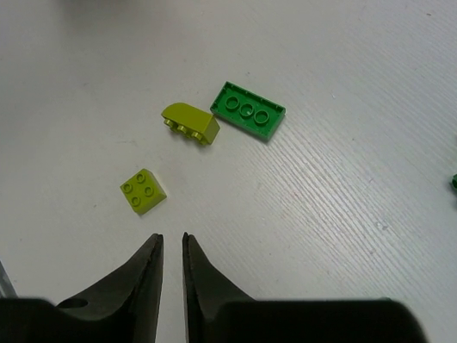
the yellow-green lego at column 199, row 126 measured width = 2.7cm.
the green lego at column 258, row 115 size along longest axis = 6.6cm.
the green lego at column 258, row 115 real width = 3.4cm.
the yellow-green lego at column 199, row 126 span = 5.3cm.
